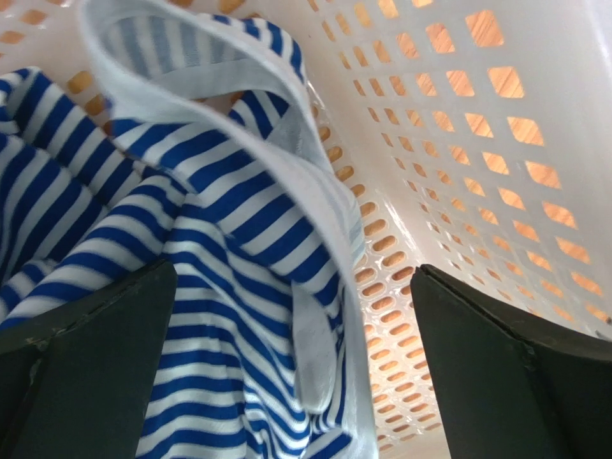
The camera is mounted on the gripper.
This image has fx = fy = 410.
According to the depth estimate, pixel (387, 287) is eight inches from the camera.
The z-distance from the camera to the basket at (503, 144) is four inches.
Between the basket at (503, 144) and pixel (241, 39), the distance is three inches.
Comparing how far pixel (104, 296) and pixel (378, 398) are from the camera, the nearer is pixel (104, 296).
